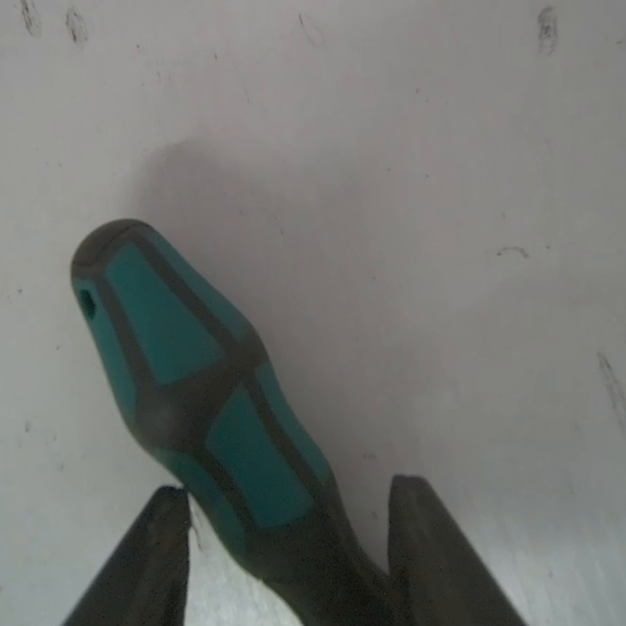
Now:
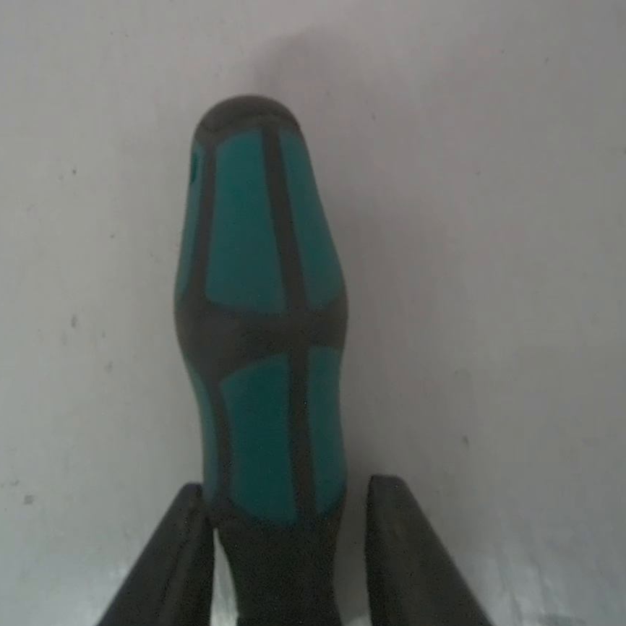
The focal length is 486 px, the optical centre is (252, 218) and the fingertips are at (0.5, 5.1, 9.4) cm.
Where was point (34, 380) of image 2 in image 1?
out of view
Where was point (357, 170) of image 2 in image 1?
[274, 269]
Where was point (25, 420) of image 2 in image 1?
out of view
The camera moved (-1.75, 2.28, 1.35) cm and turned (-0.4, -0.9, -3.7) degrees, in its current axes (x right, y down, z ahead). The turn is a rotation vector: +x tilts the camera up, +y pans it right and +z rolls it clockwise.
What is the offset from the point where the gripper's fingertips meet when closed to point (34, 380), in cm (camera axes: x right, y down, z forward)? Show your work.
In image 1: out of view, so can't triangulate
Estimated depth ≈ 11.0 cm
Right of the camera ≈ -5.0 cm
Down from the camera ≈ 3.4 cm
Offset = (right, down, depth) - fingertips = (-5.0, 3.4, 11.0) - (0.5, 5.1, 9.4) = (-5.5, -1.7, 1.6) cm
If I closed now, would that point be between the fingertips? no
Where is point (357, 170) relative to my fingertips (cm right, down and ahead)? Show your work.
In image 1: (274, 269)
Lens distortion: small
Corrected for the turn = (274, 269) rotated by (0.4, 0.9, 3.7) degrees = (278, 267)
Parallax in y = 267 - 170 = 97 px
Pixels from centre = 267 - 218 = 49 px
Depth = (focal length · move down - pixels from centre · move ahead) / parallax = (486 · 2.28 - 49 · 1.35) / 97 = (1108.08 - 66.15) / 97 = 1041.93 / 97 = 10.7 cm
Right of the camera = (x - centre x) · depth / focal length = (357 - 252) · 10.7 / 486 = 2.3 cm
Down from the camera = (y - centre y) · depth / focal length = (170 - 218) · 10.7 / 486 = -1.1 cm
Offset = (right, down, depth) - fingertips = (2.3, -1.1, 10.7) - (0.5, 5.1, 9.4) = (1.8, -6.2, 1.3) cm
If I closed now, would that point be between the fingertips? no
